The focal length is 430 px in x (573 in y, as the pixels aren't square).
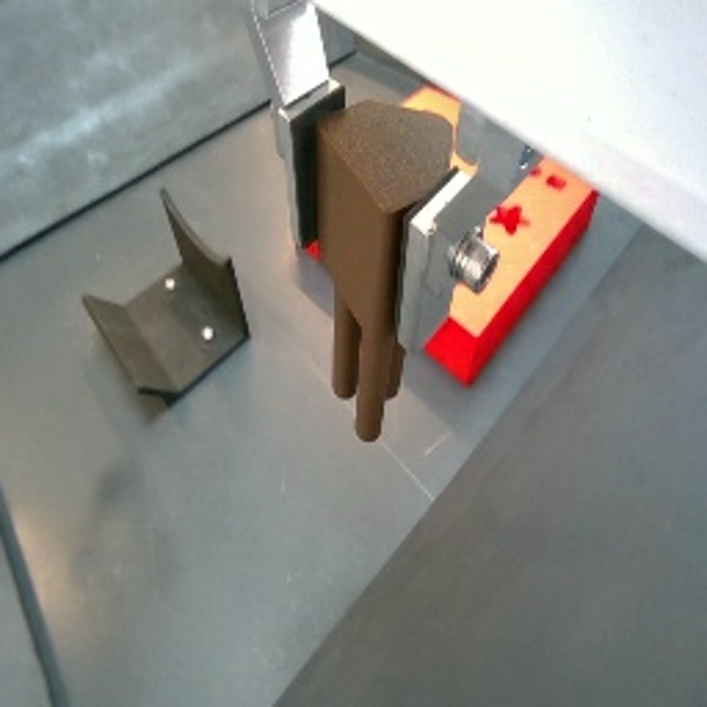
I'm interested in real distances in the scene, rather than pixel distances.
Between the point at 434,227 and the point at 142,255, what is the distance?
0.463 metres

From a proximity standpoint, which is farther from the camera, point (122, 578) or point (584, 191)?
point (584, 191)

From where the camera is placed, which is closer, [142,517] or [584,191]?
[142,517]

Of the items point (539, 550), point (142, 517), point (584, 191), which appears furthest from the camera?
point (584, 191)

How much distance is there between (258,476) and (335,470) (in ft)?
0.201

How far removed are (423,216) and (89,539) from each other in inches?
13.00

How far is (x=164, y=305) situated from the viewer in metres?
0.435

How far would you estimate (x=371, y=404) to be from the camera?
0.167 m

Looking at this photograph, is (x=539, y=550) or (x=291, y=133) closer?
(x=291, y=133)

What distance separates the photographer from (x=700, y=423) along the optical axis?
207 mm

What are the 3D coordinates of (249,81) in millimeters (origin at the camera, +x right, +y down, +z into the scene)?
(-142, -304, 638)

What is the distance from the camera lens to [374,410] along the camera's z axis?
16.9cm

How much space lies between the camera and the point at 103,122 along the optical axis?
0.552 metres

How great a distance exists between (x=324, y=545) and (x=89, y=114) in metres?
0.514

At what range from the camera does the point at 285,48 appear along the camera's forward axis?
121 mm

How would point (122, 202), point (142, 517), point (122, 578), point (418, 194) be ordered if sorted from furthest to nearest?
point (122, 202) → point (142, 517) → point (122, 578) → point (418, 194)

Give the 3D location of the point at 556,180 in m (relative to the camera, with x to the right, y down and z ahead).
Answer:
(0.215, -0.132, 0.436)

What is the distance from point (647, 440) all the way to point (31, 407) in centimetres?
47.4

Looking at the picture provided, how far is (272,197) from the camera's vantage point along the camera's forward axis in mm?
531

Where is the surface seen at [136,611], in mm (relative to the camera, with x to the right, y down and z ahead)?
(-144, 134, 296)

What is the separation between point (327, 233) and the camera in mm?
147

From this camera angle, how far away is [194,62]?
1.985ft

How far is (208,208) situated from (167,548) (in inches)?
12.67
